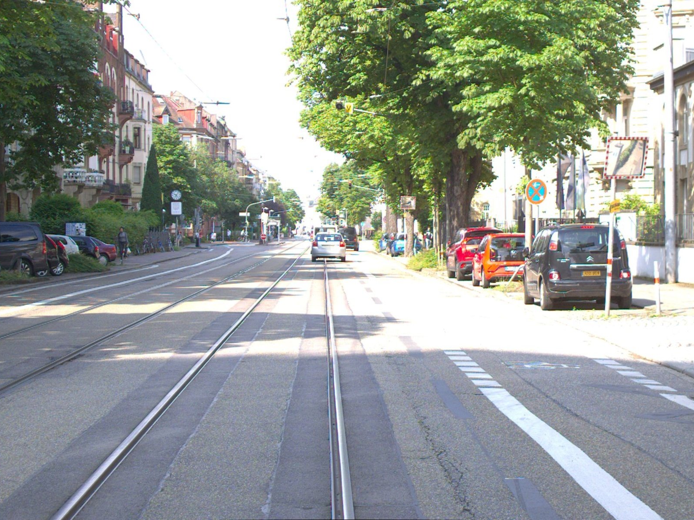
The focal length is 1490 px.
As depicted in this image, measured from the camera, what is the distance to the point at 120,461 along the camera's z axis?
383 inches

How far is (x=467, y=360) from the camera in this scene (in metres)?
17.4

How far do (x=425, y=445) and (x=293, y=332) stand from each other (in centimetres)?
1057

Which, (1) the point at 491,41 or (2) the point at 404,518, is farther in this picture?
(1) the point at 491,41

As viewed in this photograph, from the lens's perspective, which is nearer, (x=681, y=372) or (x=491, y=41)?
(x=681, y=372)

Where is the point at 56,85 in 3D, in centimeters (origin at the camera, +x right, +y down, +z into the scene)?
(-1042, -623, 5323)

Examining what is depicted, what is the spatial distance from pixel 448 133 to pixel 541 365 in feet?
128

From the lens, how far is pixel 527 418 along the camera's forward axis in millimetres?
11961

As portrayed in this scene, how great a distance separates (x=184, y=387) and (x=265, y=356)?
144 inches

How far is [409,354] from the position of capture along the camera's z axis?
59.3ft

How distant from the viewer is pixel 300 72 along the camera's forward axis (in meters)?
58.2

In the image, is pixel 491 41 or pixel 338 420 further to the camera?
pixel 491 41

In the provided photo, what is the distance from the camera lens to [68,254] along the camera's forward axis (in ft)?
165

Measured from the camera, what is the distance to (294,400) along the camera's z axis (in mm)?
12925

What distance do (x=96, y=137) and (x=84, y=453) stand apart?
149ft

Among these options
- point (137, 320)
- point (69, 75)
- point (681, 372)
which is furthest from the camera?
point (69, 75)

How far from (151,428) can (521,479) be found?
334 cm

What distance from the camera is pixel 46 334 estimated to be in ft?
66.9

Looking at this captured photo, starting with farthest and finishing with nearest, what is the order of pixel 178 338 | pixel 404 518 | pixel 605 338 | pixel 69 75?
pixel 69 75, pixel 605 338, pixel 178 338, pixel 404 518

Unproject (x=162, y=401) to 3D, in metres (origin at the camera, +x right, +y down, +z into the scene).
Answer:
(-1.61, 1.22, 12.98)

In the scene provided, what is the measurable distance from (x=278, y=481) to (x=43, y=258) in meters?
38.7

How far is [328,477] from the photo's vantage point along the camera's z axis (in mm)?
9035

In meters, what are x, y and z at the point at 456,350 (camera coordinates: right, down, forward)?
(1.37, 1.12, 18.55)
